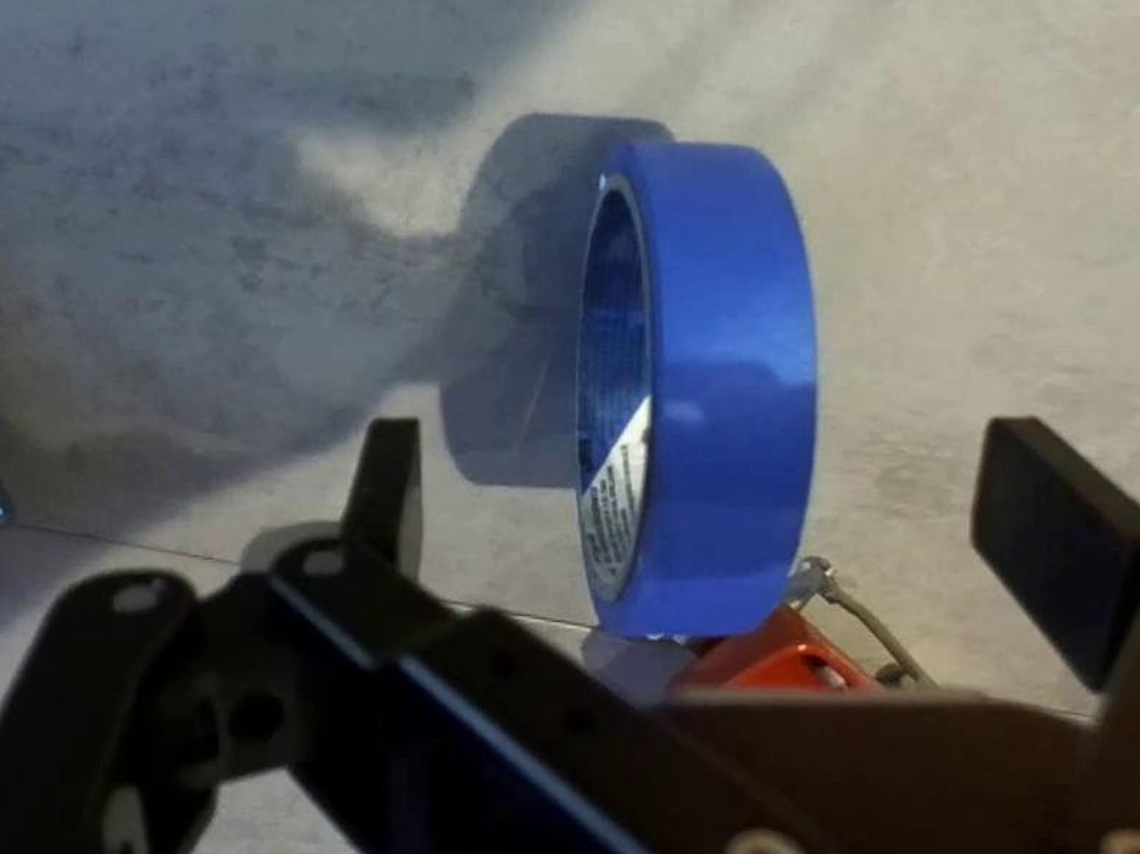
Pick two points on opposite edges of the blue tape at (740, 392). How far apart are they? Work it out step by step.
Real size ≈ 8.7 cm
Edges: (696, 144), (696, 640)
Size in the image = 640 - 144 = 496 px
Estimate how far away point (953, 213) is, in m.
0.244
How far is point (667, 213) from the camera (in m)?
0.160
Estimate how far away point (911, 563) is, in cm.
29.1
